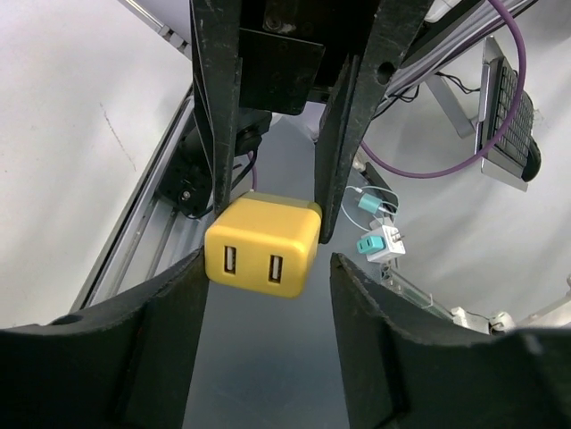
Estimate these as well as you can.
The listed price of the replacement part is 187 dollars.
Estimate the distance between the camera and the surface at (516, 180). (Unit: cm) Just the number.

69.5

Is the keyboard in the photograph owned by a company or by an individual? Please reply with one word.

Unknown

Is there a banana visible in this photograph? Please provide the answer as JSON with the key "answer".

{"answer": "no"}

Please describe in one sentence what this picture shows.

A yellow-orange object with two dark slots is positioned between black gripper fingers, with a pale surface, a purple cable, a keyboard and several plugs visible in the background.

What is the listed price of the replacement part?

187 dollars

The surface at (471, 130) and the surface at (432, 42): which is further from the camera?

surface at (471, 130)

